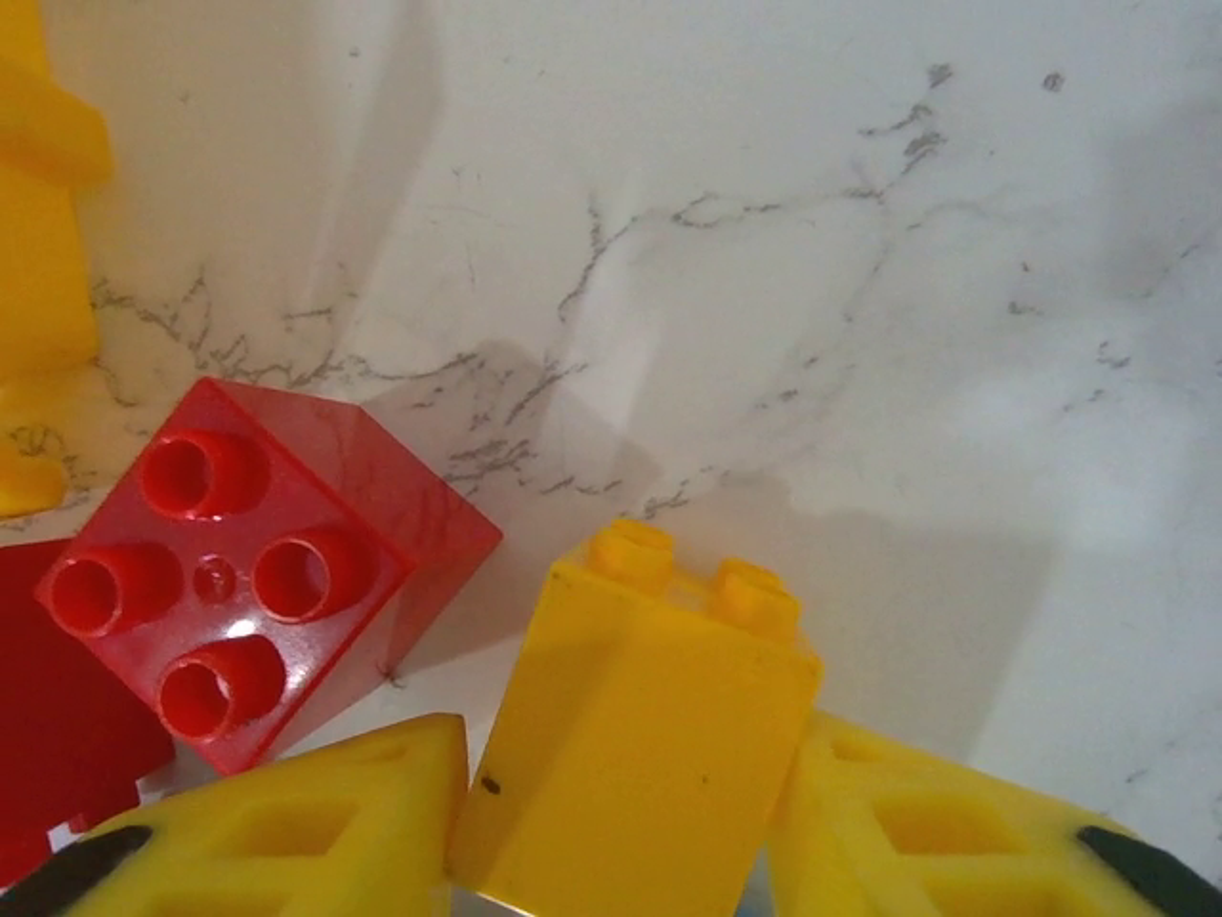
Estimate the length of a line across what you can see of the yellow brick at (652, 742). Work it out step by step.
True size: about 3.0 cm
Endpoints: (508, 689), (779, 789)
Size in the image = sqrt((779 - 508)^2 + (789 - 689)^2) = 289 px
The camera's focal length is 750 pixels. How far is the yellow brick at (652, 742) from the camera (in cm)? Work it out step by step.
Distance from the camera = focal length * true size / size in the image = 750 * 3.0 / 289 = 7.8 cm
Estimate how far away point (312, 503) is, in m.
0.078
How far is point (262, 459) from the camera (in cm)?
7.8
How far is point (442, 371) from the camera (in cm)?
11.6
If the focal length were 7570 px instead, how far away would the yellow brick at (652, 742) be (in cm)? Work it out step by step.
Distance from the camera = focal length * true size / size in the image = 7570 * 3.0 / 289 = 78.6 cm
